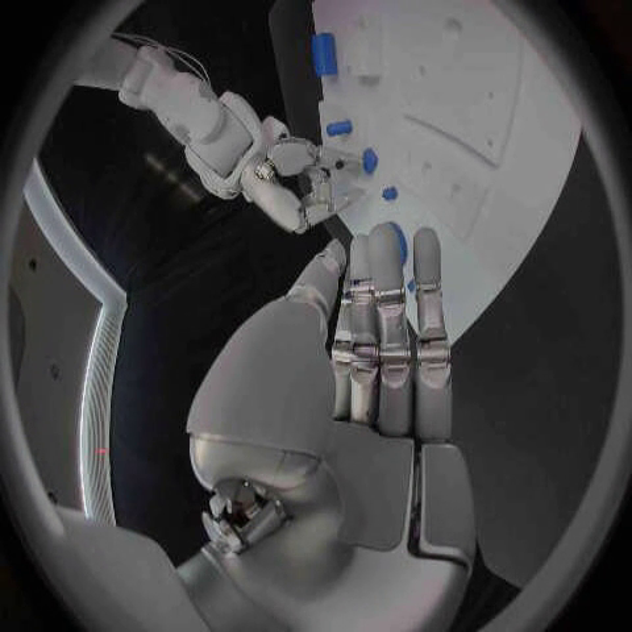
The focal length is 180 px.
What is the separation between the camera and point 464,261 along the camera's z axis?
6.01 inches

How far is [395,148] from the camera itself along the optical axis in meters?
0.169

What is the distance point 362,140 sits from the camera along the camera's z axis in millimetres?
214

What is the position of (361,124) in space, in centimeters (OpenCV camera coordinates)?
(6.3, -22.2, 19.8)

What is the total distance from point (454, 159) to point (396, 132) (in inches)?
3.17

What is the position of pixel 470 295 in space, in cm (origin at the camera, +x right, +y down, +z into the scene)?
(17.2, -1.8, 15.8)

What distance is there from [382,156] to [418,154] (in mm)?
66

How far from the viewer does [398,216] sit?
233 mm

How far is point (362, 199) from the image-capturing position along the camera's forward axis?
0.296m

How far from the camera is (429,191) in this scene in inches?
6.20

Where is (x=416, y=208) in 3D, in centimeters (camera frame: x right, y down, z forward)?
(12.4, -10.8, 19.1)

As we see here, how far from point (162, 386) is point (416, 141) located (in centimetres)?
130.1

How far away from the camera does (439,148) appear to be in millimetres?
117

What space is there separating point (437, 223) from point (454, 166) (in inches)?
2.51

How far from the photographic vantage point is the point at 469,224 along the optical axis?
12.7 cm

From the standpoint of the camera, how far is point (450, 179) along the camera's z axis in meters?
0.123
